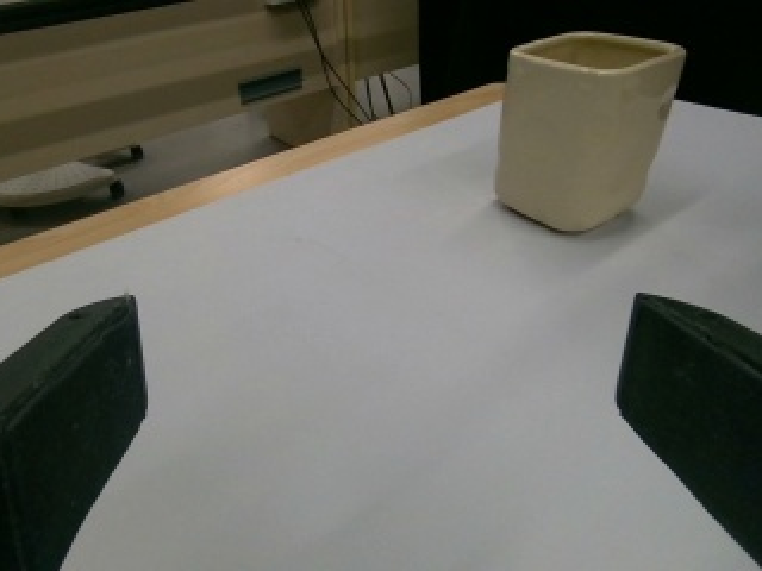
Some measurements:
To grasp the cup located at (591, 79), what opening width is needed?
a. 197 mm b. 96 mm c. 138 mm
b.
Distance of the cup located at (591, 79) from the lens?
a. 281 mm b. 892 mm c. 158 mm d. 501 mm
a.
